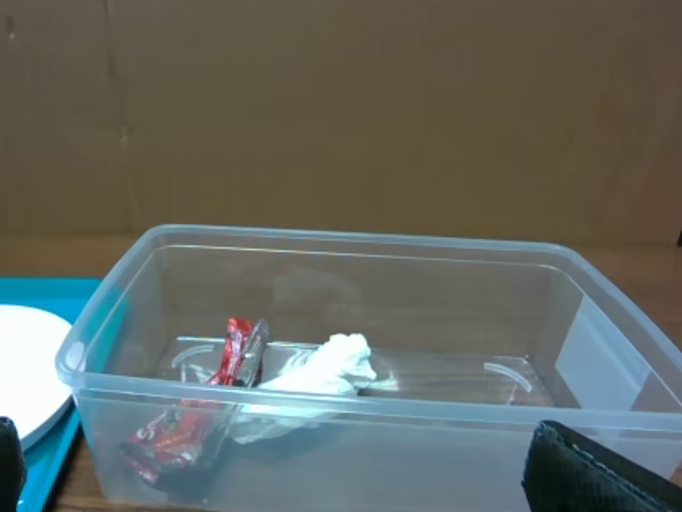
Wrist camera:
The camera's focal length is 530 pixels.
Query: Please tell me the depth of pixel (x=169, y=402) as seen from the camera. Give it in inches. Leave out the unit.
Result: 9.5
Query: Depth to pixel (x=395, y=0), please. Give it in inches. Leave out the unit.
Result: 21.4
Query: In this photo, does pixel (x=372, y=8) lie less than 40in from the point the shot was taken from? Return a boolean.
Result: true
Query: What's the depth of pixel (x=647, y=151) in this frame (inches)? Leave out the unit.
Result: 25.8
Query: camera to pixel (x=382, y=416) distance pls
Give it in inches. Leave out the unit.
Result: 9.9
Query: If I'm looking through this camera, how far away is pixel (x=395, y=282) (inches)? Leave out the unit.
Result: 16.8
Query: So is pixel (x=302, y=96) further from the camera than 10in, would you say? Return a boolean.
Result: true
